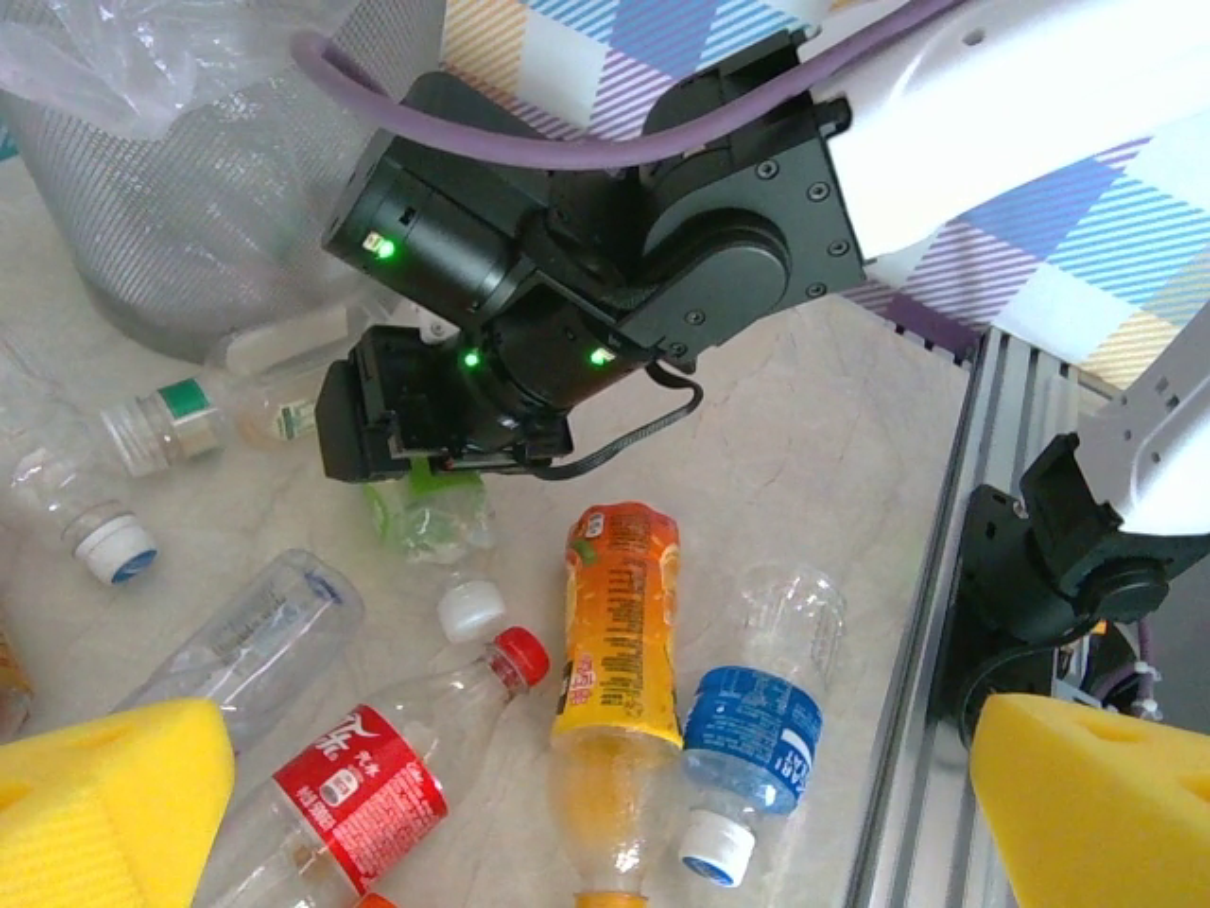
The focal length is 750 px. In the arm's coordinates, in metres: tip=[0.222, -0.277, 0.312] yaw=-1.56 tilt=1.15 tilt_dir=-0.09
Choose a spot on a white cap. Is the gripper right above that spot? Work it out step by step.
White cap: at (715, 842)
Where the gripper would land: below the image
Offset right in the image: about 0.111 m
Offset up in the image: about 0.043 m
Image right, in the arm's axes = (cos(yaw), sin(yaw)) = (cos(-1.56), sin(-1.56)) = (0.011, -1.000)
Image up, in the arm's axes = (-sin(yaw), cos(yaw)) = (1.000, 0.011)
Move = offset right * image right + offset up * image up = 0.111 * (0.011, -1.000) + 0.043 * (1.000, 0.011) = (0.044, -0.111) m
New position = tip + move = (0.222, -0.277) + (0.044, -0.111) = (0.266, -0.388) m
Length of the move = sqrt(0.044^2 + (-0.111)^2) = 0.119 m
Lined up (within 0.02 m)? 0.119 >= 0.02, so no
